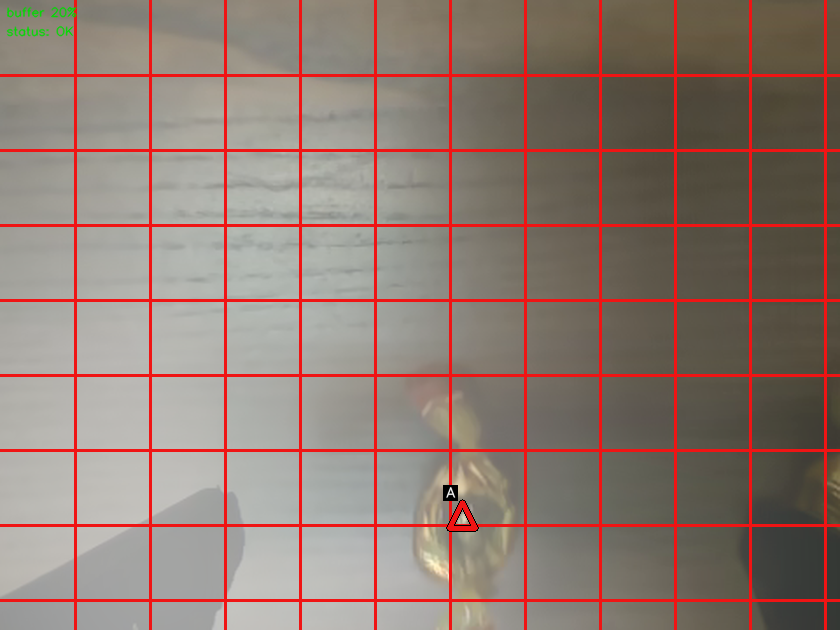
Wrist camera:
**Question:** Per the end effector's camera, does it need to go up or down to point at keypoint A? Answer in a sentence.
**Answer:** Aiming the end effector at keypoint A requires, in the camera image, a move down.

